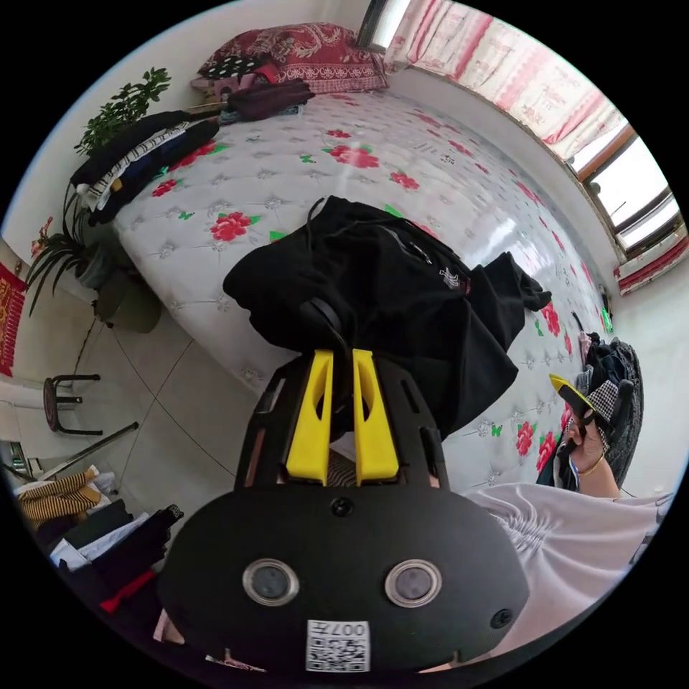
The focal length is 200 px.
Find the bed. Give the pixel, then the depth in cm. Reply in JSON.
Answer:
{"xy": [301, 179], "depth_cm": 34.5}

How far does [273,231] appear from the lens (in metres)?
0.303

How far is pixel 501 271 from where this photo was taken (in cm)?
32.4

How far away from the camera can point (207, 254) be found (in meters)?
0.269

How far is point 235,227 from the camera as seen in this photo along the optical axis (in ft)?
0.960

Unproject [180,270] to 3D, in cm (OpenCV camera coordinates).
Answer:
(-28.2, -13.3, 25.5)

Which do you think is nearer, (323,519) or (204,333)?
(323,519)

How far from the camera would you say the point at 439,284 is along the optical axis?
319 millimetres

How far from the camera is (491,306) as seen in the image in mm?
298

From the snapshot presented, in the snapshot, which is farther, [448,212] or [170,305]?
[448,212]

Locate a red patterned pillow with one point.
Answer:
[308, 54]

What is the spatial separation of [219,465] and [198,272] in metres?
1.064

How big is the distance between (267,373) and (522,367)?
0.512m

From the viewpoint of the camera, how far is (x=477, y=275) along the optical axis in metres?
0.326

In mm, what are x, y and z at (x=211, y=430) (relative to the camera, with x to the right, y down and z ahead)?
(-731, 438, 886)

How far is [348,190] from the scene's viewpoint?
0.358m

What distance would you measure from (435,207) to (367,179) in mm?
179

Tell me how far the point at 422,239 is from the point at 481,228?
0.267m

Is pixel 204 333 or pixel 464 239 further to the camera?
pixel 464 239

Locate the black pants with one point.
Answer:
[388, 301]

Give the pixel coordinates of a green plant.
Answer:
(121, 107)
